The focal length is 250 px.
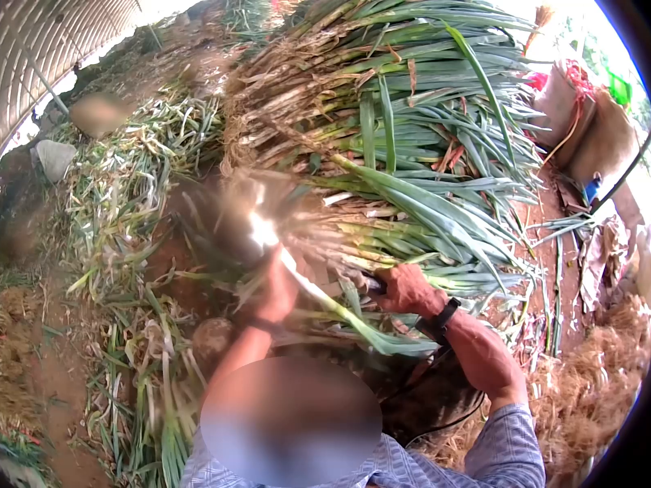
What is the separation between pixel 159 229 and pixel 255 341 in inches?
39.08

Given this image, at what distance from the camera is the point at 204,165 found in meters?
1.238

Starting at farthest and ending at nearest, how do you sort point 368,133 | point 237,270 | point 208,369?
point 237,270
point 368,133
point 208,369

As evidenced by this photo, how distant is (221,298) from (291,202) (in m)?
0.559

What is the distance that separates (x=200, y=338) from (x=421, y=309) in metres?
0.404

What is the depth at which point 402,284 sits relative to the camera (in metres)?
0.418

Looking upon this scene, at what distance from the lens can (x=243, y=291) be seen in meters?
0.912

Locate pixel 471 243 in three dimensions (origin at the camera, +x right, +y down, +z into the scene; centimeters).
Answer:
(35.2, 0.1, 52.4)

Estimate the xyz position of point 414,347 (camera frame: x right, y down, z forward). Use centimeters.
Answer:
(24.2, 27.3, 59.5)

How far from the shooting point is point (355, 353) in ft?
2.663

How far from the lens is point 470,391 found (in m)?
0.343

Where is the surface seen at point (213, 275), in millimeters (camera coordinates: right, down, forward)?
(-471, 139, 977)

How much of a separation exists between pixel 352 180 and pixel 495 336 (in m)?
0.484

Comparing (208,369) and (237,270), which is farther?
(237,270)

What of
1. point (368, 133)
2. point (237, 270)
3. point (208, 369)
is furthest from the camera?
point (237, 270)

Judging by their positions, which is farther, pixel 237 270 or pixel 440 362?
pixel 237 270

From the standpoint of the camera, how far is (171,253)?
1001 millimetres

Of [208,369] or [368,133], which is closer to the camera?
[208,369]

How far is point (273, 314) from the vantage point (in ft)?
1.416

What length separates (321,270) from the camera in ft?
2.061

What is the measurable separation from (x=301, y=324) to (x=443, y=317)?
0.552 meters

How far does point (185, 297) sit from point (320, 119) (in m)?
0.866

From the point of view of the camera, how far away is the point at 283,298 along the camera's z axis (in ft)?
1.457
